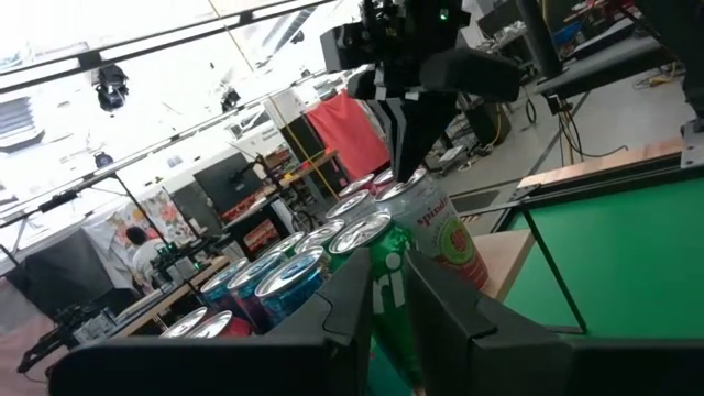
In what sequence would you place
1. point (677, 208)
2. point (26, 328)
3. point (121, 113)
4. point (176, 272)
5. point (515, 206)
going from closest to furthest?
1. point (677, 208)
2. point (515, 206)
3. point (176, 272)
4. point (26, 328)
5. point (121, 113)

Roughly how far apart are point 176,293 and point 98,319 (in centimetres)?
53.4

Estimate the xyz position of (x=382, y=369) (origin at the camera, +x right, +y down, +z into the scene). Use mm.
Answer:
(19, 116, 244)

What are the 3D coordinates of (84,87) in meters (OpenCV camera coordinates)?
(-2.758, -1.157, 3.587)

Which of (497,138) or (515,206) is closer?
(515,206)

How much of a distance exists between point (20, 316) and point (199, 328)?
4400mm

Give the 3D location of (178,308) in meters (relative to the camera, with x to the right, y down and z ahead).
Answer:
(-1.355, 0.825, 2.720)

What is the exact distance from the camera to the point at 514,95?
23.9cm

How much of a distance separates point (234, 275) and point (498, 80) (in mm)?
263

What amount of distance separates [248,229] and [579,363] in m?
3.514

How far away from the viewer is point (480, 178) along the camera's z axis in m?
3.587

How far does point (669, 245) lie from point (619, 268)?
0.065m

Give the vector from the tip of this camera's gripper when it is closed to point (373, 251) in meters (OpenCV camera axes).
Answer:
(0.002, 0.015, 0.130)

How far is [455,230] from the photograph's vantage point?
1.035ft

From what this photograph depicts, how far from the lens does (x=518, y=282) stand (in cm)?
55.2

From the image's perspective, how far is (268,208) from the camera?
3.521 metres

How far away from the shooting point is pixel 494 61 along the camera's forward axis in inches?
8.93

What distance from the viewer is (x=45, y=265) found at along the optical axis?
3.194 meters

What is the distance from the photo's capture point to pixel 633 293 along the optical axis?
419 mm

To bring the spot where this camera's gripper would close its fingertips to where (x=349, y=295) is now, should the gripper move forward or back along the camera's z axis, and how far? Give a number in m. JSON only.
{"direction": "back", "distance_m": 0.036}

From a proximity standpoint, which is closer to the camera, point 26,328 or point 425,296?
point 425,296

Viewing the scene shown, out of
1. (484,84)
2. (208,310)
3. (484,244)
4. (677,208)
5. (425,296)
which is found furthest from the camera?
(677,208)

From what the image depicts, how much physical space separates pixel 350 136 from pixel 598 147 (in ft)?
11.715

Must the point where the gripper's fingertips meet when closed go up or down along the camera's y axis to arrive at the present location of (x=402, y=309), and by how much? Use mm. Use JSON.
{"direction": "down", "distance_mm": 56}

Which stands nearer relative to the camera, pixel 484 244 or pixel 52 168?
pixel 484 244

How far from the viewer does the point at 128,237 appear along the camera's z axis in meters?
3.415

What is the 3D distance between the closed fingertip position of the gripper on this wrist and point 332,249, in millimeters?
153
